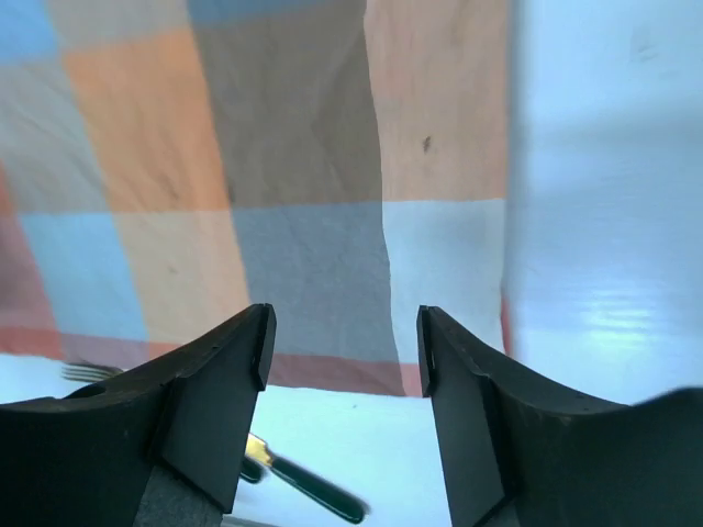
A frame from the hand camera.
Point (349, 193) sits 0.243 meters from the camera.
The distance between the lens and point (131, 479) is 0.065 meters.
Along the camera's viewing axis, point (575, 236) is 0.216 meters out.
